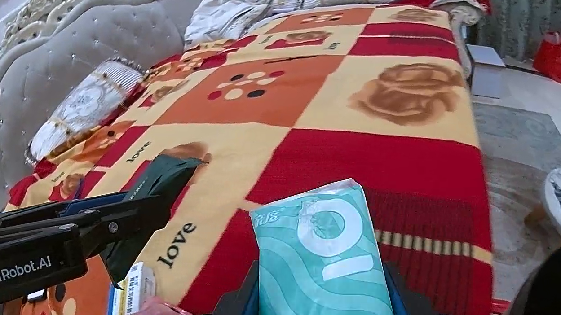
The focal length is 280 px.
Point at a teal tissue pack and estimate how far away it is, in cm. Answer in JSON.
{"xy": [325, 308], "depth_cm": 8.9}
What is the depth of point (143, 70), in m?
1.03
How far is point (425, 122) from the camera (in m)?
0.31
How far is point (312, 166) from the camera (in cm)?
29.1
